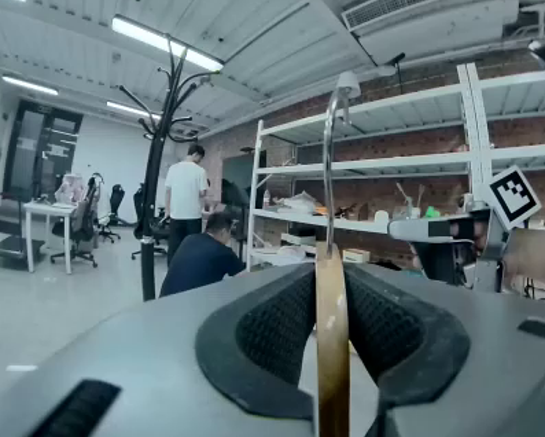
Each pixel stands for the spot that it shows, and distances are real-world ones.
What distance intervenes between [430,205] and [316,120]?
1.242m

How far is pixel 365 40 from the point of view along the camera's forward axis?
4.005 feet

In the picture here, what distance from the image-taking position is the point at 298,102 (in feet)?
8.467

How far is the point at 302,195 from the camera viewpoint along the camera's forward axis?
218.1cm

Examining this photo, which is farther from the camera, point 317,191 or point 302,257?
point 317,191

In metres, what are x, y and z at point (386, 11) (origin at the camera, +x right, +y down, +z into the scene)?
(0.794, -1.533, 0.892)

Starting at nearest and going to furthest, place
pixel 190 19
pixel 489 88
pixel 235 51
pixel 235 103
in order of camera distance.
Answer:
pixel 489 88, pixel 190 19, pixel 235 51, pixel 235 103

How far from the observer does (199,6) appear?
1.350m

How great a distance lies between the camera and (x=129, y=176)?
4.958 meters

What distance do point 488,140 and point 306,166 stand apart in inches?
51.67

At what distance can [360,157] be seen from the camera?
1.912 m

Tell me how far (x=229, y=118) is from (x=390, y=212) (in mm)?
3787

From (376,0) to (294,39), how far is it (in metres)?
1.070

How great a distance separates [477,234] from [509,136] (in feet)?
5.657

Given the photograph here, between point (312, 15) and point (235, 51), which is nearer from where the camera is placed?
point (312, 15)

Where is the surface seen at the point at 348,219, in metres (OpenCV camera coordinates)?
(0.550, 0.019, 1.474)

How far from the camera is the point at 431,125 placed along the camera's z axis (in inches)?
50.89

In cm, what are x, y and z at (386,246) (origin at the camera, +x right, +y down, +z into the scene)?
(104.4, 30.7, 178.7)

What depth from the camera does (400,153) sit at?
5.225 feet

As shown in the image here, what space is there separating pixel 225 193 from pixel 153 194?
2.606 m

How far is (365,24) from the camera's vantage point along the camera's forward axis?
41.07 inches

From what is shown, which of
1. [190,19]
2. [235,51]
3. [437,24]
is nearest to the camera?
[437,24]
